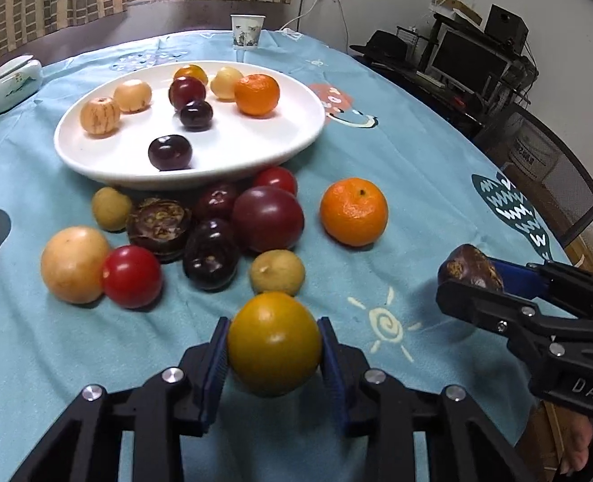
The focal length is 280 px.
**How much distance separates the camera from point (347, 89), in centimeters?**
approx. 38cm

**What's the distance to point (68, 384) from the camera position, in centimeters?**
approx. 9cm

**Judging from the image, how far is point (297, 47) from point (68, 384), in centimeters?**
approx. 69cm

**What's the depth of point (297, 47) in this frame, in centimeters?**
approx. 53cm

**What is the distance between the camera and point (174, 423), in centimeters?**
approx. 6cm

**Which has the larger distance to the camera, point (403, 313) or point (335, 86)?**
point (335, 86)

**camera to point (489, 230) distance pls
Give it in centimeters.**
approx. 23cm

